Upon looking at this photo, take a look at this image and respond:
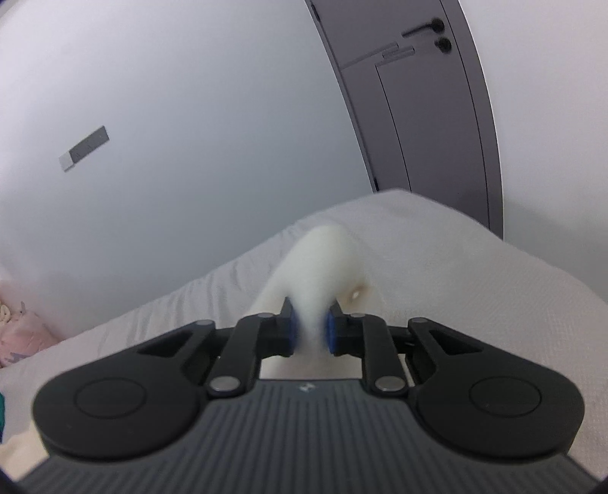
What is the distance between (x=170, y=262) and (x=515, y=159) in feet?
5.40

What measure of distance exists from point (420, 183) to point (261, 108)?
89.3 cm

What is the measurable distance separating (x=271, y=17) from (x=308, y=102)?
0.58 meters

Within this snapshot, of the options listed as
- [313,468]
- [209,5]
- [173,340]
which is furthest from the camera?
[209,5]

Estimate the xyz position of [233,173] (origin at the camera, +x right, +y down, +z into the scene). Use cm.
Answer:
(-39.6, -34.0, 143.1)

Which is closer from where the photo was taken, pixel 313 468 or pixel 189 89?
pixel 313 468

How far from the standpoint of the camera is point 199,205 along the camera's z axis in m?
1.43

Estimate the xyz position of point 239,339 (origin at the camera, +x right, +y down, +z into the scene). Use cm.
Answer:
(-2.1, 3.0, 8.0)

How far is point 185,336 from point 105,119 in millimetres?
1666

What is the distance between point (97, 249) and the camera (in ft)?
4.30

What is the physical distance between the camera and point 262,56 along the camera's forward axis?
129.0cm

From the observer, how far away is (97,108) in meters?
1.12

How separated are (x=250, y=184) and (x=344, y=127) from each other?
0.61m

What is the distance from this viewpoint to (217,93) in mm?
1294

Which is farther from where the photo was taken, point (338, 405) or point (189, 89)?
point (189, 89)

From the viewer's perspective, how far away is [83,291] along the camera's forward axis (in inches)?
52.45

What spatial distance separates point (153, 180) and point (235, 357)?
152.9 centimetres

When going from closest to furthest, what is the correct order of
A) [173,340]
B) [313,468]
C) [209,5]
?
[313,468]
[173,340]
[209,5]

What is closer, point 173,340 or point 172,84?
point 173,340

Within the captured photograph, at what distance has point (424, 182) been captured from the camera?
113.6 cm

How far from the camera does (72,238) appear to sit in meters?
1.24

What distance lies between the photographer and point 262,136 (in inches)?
55.87

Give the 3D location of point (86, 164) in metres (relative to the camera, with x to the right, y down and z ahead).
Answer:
(-1.241, -0.411, 1.179)
